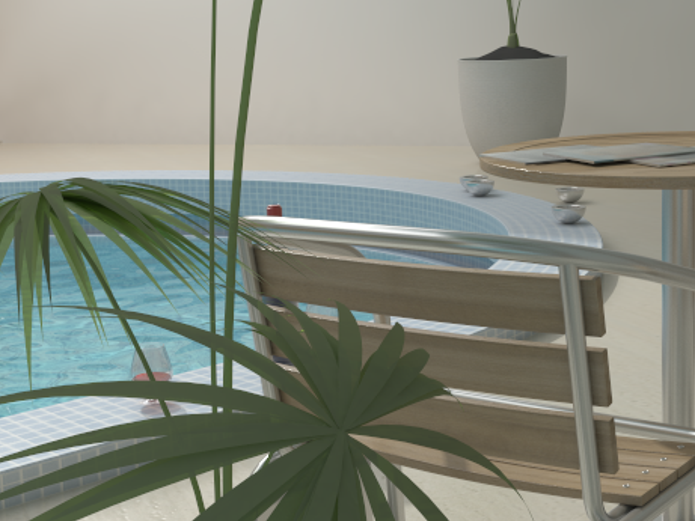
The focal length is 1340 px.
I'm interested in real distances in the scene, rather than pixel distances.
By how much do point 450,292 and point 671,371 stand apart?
903mm

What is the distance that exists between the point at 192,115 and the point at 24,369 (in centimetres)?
551

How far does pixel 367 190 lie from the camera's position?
22.5 feet

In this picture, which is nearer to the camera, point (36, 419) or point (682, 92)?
point (36, 419)

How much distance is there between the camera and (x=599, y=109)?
29.1 ft

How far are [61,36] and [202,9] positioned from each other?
4.29ft

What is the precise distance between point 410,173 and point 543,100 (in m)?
0.89

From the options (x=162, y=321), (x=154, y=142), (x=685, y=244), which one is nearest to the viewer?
(x=162, y=321)

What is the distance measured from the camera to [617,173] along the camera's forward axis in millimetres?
2104

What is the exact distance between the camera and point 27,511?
2.75 meters

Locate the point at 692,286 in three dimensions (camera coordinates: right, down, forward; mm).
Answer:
(438, 33, 1710)

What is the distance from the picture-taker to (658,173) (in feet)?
6.84

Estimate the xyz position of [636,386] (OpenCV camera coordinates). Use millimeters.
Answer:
(745, 323, 3470)

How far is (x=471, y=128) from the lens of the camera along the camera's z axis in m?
8.08

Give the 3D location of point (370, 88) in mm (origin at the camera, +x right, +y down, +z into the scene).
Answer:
(160, -1231, 9505)

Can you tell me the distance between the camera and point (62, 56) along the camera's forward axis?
414 inches

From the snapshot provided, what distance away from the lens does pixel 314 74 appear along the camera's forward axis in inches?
380

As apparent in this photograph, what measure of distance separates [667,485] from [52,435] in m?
1.61

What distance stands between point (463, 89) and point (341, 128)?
5.78 ft

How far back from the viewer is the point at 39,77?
1063cm

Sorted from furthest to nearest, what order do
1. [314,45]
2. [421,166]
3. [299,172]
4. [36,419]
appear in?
[314,45] > [421,166] > [299,172] > [36,419]

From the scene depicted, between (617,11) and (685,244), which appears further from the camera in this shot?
(617,11)

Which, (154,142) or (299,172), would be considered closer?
(299,172)
